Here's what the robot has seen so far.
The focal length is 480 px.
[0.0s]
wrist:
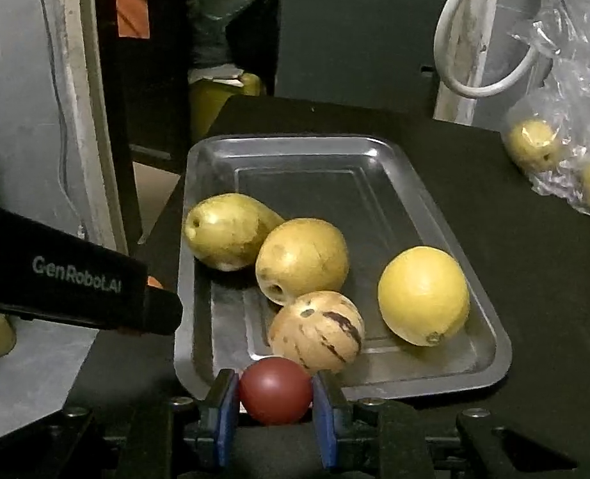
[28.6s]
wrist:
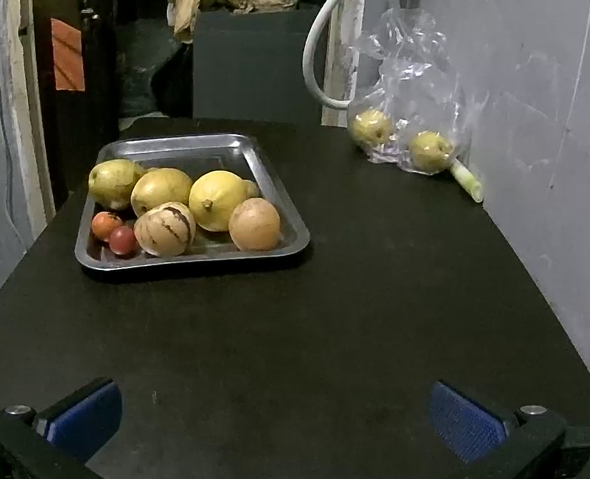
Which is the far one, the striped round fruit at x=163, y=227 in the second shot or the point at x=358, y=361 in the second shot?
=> the striped round fruit at x=163, y=227 in the second shot
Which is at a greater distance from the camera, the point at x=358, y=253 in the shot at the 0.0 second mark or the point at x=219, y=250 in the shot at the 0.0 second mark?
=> the point at x=358, y=253 in the shot at the 0.0 second mark
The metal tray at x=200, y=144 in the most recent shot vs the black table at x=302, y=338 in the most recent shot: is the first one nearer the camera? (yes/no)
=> no
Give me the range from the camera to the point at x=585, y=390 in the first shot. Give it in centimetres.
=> 26.6 centimeters
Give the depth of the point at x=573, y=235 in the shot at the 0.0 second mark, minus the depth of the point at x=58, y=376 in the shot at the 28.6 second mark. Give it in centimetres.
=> 13.2 centimeters
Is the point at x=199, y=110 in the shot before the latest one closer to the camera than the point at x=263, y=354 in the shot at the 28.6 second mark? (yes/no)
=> no
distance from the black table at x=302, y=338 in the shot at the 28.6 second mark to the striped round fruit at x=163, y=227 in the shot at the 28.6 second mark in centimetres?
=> 14.4 centimeters
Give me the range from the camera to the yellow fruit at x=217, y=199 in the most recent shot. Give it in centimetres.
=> 40.8 centimeters
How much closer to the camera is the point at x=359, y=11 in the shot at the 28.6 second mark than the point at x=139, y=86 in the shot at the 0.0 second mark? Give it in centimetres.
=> 77.6 centimeters
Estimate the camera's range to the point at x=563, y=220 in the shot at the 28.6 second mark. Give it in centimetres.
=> 37.8 centimeters
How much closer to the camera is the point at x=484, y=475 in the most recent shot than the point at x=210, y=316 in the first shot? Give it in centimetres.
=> 22.9 centimeters
